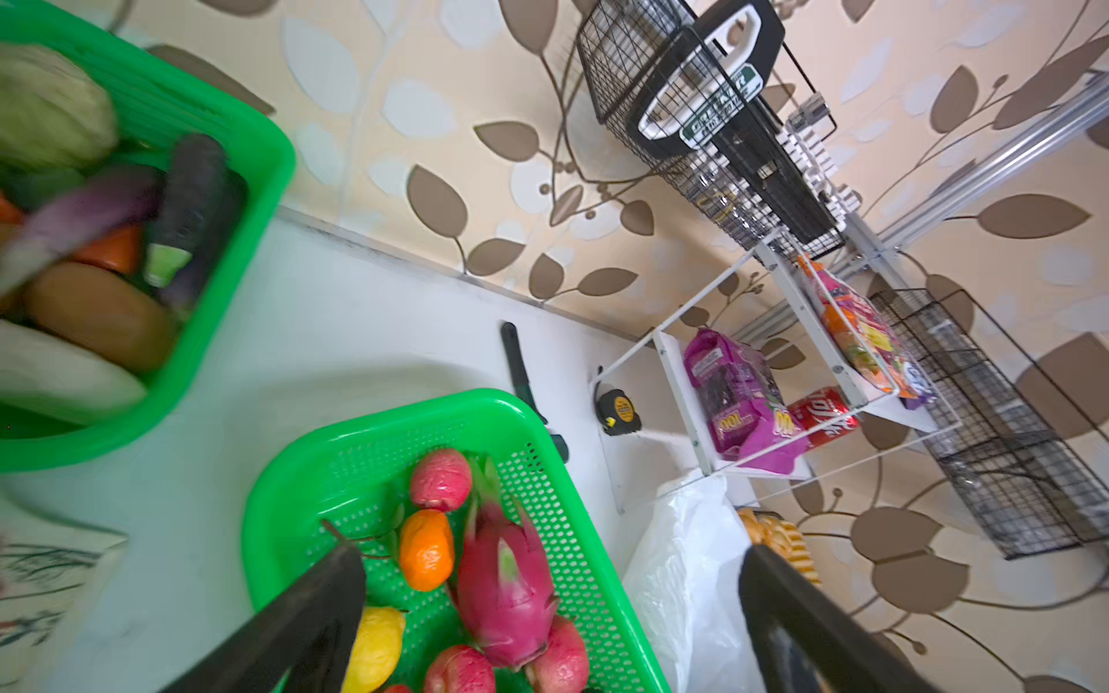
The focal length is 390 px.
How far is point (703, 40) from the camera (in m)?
0.300
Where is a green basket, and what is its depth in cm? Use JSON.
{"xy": [167, 104], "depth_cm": 38.4}
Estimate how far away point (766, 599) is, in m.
0.083
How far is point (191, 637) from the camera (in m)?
0.266
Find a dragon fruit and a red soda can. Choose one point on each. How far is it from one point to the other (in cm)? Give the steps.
Dragon fruit: at (506, 600), depth ~ 31.7 cm
Red soda can: at (818, 408), depth ~ 53.8 cm
Difference in the image plane ~ 42.4 cm
Depth difference = 53.8 - 31.7 = 22.1 cm
Distance = sqrt(difference in the image plane**2 + depth difference**2) = sqrt(42.4**2 + 22.1**2) = 47.8 cm
